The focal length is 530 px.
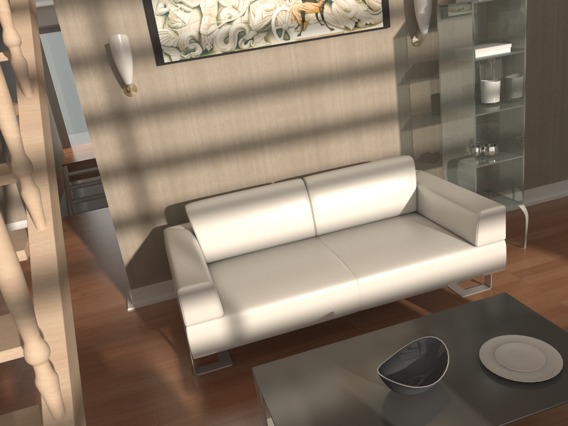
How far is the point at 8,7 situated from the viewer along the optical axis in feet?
5.53

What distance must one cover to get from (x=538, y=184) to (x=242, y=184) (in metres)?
2.41

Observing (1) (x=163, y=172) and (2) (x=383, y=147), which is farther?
(2) (x=383, y=147)

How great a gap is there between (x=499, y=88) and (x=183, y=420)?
8.74 ft

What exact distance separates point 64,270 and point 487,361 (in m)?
1.58

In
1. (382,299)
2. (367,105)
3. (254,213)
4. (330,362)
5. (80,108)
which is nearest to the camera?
(330,362)

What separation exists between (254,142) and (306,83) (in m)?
0.51

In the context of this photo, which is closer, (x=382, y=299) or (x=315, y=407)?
(x=315, y=407)

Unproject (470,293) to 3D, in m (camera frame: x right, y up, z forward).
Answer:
(1.09, -0.47, 3.12)

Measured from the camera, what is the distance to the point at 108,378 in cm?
283

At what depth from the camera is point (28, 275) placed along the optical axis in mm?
4311

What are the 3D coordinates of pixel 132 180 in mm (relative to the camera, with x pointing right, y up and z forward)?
(-951, 205, 3317)

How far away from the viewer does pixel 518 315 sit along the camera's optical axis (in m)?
2.34

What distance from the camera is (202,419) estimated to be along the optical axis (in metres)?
2.43

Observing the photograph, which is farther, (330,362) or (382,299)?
(382,299)

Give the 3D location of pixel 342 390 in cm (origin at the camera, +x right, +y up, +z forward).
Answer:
(23, -68, 204)

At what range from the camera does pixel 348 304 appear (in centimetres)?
271

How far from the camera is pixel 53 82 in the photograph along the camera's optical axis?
366 inches

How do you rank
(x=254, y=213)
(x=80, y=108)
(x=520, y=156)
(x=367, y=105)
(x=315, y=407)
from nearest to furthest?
(x=315, y=407) → (x=254, y=213) → (x=520, y=156) → (x=367, y=105) → (x=80, y=108)

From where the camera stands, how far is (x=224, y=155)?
344 cm

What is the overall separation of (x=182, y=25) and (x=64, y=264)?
202cm

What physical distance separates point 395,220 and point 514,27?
52.9 inches

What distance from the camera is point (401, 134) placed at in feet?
12.3
